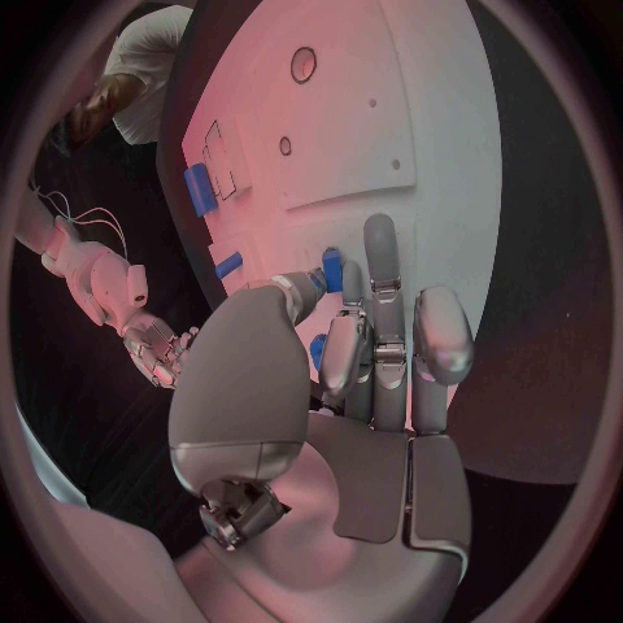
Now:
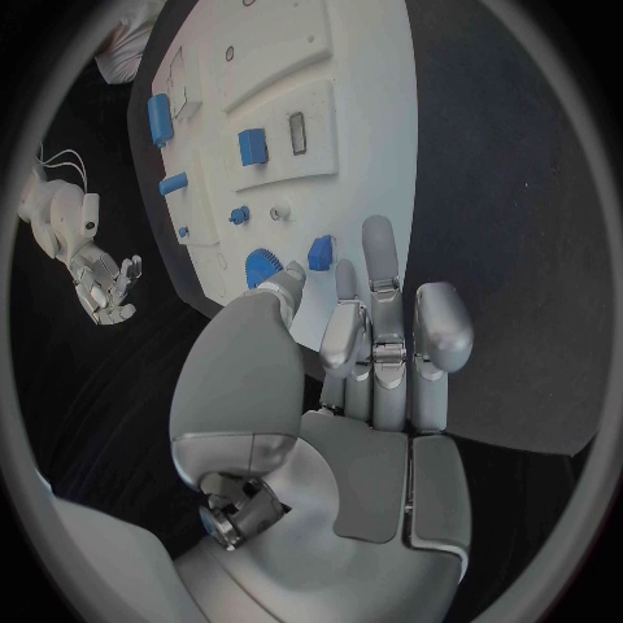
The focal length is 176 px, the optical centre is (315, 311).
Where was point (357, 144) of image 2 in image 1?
[434, 282]
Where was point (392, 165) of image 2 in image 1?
[462, 304]
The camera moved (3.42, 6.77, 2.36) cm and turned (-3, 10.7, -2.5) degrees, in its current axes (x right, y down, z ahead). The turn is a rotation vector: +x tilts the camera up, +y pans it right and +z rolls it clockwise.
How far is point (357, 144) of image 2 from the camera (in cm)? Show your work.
Match in image 1: (434, 282)
Lens distortion: too large to triangulate
Depth by eye: about 9.2 cm
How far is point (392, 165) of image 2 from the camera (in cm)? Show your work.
Match in image 1: (462, 304)
Lens distortion: too large to triangulate
Depth by eye: about 9.0 cm
